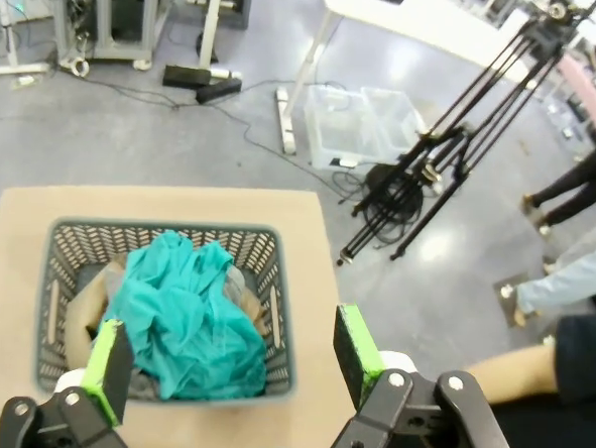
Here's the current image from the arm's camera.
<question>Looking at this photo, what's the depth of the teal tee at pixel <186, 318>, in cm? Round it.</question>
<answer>30</answer>
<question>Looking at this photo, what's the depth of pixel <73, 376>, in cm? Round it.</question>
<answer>9</answer>
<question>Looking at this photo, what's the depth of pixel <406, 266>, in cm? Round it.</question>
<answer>173</answer>
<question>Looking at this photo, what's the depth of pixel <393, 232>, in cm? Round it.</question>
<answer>182</answer>
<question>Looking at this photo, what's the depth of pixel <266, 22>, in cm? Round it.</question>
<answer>253</answer>
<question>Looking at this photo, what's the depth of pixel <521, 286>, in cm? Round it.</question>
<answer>170</answer>
